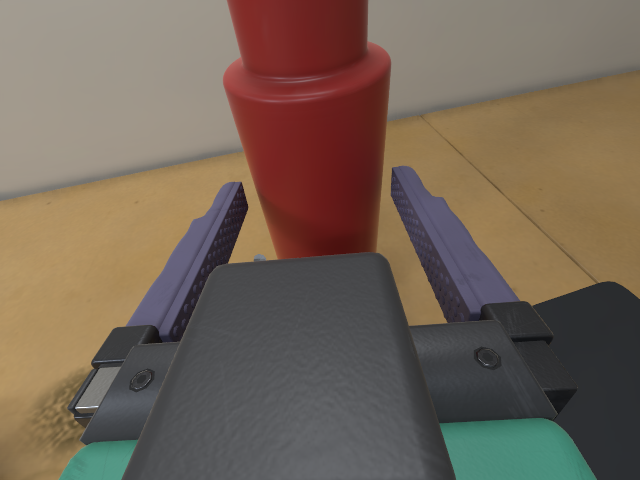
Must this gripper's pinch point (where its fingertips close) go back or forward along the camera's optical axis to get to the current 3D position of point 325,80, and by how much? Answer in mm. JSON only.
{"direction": "back", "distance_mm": 53}

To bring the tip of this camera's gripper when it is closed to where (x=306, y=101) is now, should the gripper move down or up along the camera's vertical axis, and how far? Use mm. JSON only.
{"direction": "up", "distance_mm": 22}

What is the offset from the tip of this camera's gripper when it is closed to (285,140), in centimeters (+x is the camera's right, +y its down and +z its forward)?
(-1.3, -1.2, -4.4)

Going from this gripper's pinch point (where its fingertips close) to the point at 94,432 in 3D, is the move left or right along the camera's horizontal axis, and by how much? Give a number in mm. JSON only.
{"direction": "left", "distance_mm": 38}

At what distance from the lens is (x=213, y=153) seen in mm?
464

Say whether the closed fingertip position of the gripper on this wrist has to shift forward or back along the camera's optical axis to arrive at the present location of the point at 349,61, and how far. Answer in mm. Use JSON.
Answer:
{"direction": "back", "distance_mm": 50}

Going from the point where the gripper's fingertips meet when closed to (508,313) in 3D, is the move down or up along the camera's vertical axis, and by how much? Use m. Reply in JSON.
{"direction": "down", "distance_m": 0.047}

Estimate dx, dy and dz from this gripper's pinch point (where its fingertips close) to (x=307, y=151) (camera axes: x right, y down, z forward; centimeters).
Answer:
(-0.4, -0.8, -4.1)

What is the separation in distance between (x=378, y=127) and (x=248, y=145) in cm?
6.0

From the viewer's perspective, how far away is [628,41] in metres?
0.493

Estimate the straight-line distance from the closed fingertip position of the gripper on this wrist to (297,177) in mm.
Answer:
32

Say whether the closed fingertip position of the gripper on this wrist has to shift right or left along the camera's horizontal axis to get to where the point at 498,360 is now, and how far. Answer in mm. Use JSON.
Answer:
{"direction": "right", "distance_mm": 35}

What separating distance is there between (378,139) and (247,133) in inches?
2.35

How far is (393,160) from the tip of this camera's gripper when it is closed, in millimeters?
274

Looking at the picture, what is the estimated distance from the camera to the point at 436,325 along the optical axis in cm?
6.3

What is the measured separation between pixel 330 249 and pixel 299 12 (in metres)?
0.110

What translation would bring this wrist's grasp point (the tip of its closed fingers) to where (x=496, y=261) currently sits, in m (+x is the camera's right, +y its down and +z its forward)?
(0.169, 0.049, 0.117)

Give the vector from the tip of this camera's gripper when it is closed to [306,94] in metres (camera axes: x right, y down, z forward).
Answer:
(-0.004, -0.025, -0.056)

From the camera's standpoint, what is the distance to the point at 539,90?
19.91 inches

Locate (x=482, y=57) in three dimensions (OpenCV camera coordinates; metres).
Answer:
(0.248, -0.278, 0.455)
